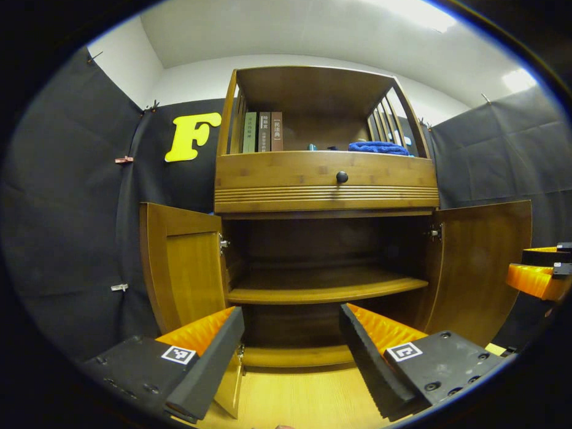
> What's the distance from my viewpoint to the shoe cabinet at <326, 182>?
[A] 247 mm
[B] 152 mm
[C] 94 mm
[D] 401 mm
[B] 152 mm
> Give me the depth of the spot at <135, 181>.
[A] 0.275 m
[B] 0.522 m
[A] 0.275 m
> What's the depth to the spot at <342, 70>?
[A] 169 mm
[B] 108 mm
[A] 169 mm
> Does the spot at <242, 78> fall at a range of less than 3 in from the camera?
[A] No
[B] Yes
[A] No
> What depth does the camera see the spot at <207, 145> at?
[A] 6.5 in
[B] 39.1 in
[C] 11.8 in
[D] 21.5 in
[C] 11.8 in
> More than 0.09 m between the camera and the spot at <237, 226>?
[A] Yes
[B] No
[A] Yes
